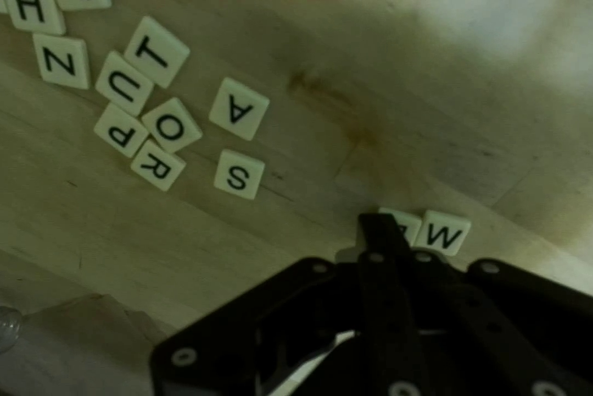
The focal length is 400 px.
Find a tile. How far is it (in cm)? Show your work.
Pixel: (240, 105)
Edge pixels: (215, 98), (261, 120)
Span in pixels = sqrt((261 - 215)^2 + (120 - 98)^2) = 51 px
Physical span ≈ 1.9 cm
Distance from the camera = focal length * physical span / span in pixels = 400 * 1.9 / 51 = 14.9 cm
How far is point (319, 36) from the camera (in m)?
0.138
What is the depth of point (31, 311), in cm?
25.7
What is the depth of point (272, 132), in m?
0.161
